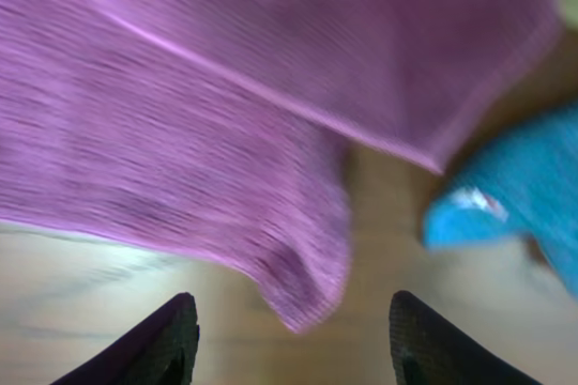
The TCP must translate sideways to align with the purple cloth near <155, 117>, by 5.7 centimetres to the left.
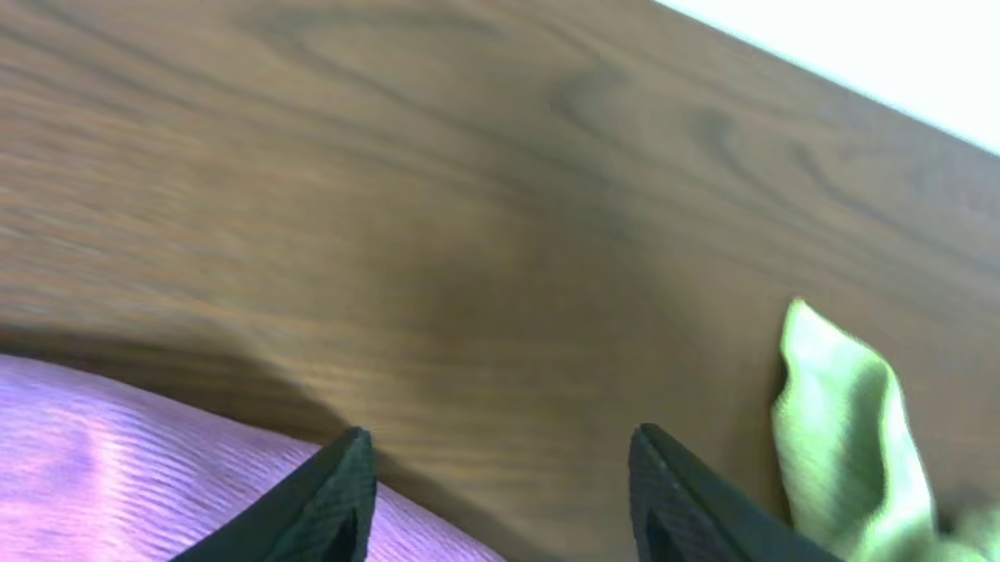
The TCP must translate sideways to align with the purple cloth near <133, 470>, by 9.8 centimetres to the left.
